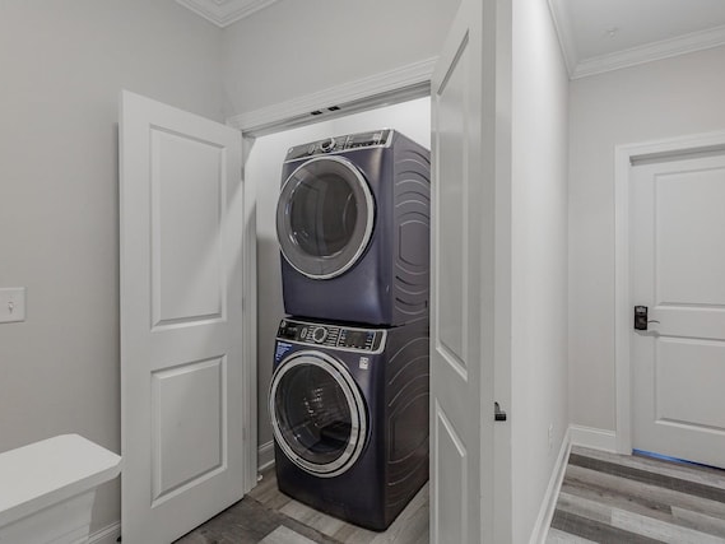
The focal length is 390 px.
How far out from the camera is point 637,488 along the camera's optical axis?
218 cm

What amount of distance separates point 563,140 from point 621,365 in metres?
1.52

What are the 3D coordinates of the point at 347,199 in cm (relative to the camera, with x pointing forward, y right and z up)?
(196, -7, 36)

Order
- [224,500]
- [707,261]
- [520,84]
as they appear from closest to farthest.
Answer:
[520,84] < [224,500] < [707,261]

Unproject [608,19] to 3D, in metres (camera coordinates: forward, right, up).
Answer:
(2.20, 1.40, 1.43)

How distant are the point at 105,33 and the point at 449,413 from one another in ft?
6.71

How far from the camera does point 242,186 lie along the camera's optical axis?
6.97 feet

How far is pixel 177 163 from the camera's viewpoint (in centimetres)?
180

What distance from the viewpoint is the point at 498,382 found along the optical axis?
832mm

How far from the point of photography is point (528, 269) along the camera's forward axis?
1450mm

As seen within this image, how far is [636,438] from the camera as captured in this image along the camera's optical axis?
103 inches

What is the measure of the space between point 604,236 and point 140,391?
283cm

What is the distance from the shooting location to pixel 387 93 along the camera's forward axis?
167 centimetres

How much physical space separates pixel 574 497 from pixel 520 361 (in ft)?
4.30

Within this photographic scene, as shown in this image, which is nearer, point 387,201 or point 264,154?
point 387,201

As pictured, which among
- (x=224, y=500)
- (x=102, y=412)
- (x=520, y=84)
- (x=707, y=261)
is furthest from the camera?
(x=707, y=261)

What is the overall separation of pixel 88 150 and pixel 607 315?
3.05m

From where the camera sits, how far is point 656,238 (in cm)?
255

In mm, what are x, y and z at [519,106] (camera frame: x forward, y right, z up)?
(1333, 537, 566)

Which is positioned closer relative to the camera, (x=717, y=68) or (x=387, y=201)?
(x=387, y=201)

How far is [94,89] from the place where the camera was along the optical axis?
1680mm

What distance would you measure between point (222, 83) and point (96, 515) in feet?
7.04

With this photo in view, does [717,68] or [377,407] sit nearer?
[377,407]
